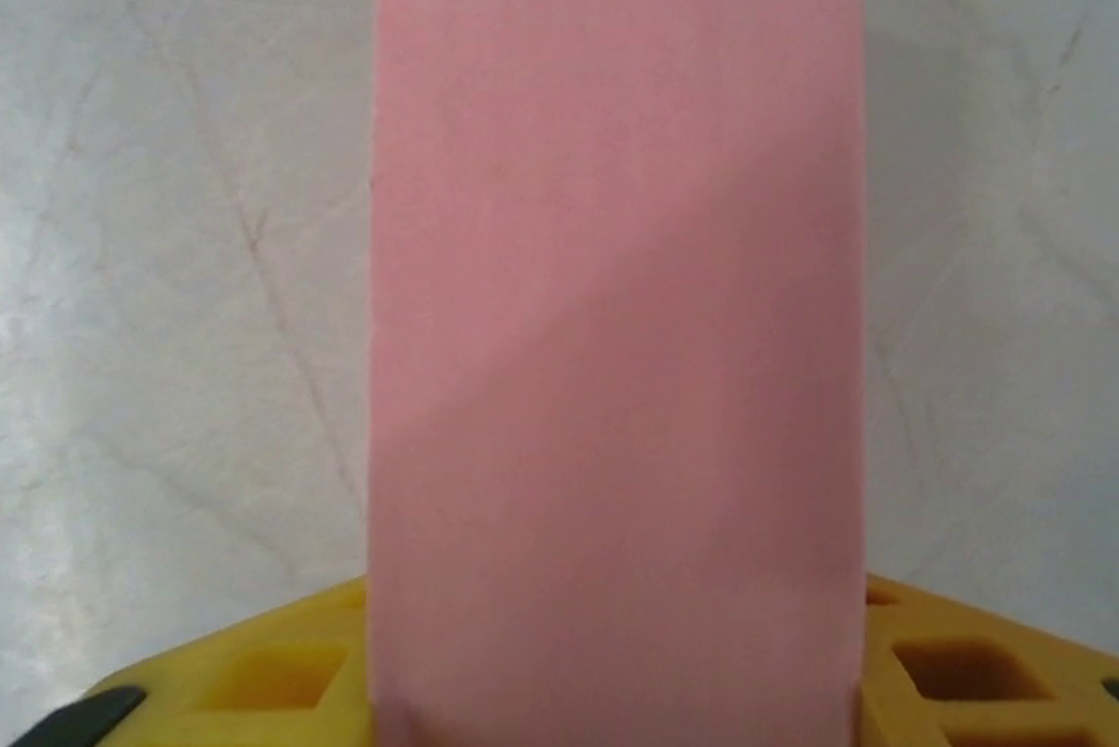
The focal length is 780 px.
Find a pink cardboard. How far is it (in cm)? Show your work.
Pixel: (617, 546)
Edge pixels: (375, 311), (859, 311)
Size in pixels = 859 - 375 = 484 px
Physical size ~ 4.0 cm
Distance from the camera = focal length * physical size / size in pixels = 780 * 4.0 / 484 = 6.4 cm
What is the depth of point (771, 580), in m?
0.063
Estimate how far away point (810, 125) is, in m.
0.064
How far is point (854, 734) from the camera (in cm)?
6.0
